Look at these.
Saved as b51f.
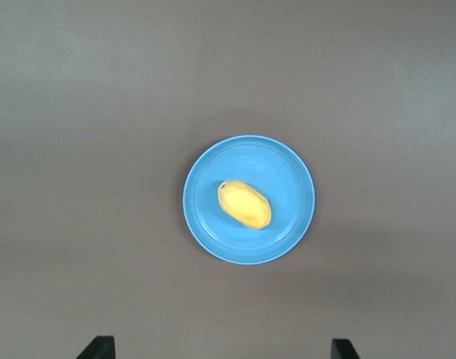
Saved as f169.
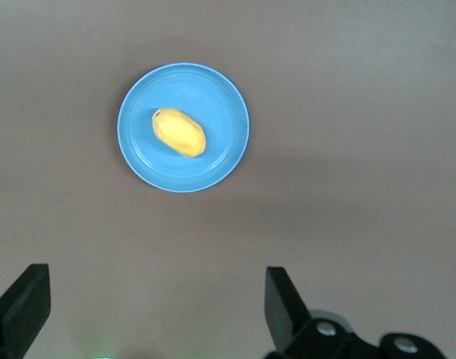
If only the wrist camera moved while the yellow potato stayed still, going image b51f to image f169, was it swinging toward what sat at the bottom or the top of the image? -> The bottom.
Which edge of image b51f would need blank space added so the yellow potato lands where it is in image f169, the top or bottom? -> Bottom.
